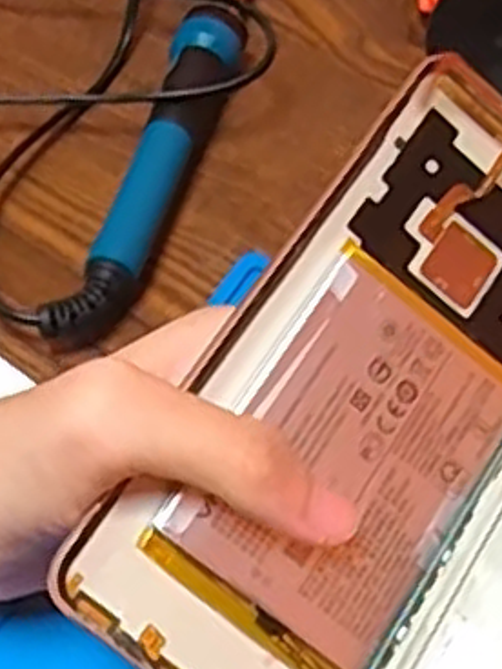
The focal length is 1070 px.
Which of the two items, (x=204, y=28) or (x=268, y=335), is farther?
(x=204, y=28)

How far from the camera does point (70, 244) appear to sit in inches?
14.07

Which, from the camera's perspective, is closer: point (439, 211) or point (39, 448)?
point (39, 448)

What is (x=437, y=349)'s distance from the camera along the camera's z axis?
0.248 meters

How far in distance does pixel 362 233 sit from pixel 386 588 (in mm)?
79

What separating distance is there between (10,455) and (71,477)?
1.4cm

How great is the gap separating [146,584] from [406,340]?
78 mm

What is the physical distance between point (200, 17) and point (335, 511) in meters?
0.229

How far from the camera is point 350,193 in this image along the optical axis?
0.808ft

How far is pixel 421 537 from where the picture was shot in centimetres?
24.3

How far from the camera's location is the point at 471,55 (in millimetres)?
402

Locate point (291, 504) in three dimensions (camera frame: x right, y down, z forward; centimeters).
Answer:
(0.8, 3.3, 21.6)

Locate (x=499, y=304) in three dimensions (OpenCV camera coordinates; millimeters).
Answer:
(60, -7, 259)

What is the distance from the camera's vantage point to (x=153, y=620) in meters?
0.228

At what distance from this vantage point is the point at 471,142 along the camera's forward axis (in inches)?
10.22

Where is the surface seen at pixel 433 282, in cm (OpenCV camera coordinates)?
(4.3, -1.2, 25.4)

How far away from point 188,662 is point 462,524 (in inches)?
2.64

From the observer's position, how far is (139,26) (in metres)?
0.410

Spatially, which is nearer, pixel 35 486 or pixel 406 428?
pixel 35 486

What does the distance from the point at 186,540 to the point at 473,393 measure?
75 mm

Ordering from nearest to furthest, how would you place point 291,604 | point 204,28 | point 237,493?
point 237,493
point 291,604
point 204,28

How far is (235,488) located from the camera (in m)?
0.210

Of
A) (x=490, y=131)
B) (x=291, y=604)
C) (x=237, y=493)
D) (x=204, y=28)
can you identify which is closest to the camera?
(x=237, y=493)
